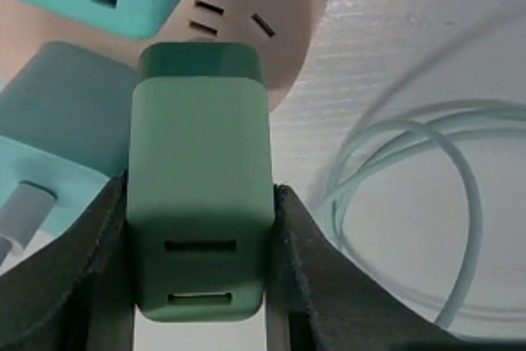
<question>How much length does the dark green plug block at (200,164) have? Measure in m.</question>
<answer>0.055</answer>
<question>Set the gripper width for the dark green plug block at (200,164): how wide is it? Measure in m.</question>
<answer>0.026</answer>
